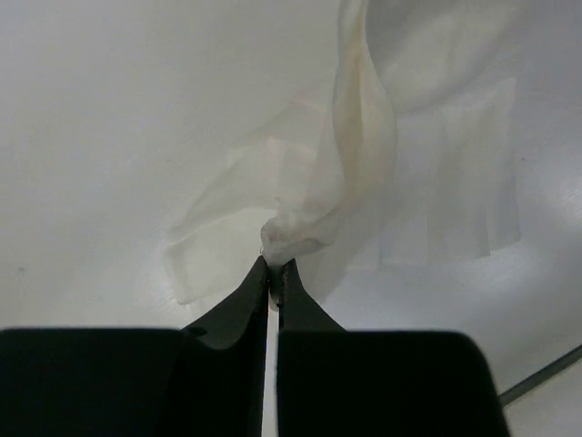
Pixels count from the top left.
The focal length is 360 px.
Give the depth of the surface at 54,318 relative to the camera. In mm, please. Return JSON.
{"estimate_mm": 405}
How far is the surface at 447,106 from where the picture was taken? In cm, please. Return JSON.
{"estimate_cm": 35.7}
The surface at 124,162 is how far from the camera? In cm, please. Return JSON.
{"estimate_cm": 38.8}
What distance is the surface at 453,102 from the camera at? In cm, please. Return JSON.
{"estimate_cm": 35.7}
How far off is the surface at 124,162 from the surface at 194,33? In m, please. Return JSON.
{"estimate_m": 0.157}
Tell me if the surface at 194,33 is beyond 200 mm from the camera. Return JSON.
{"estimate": true}
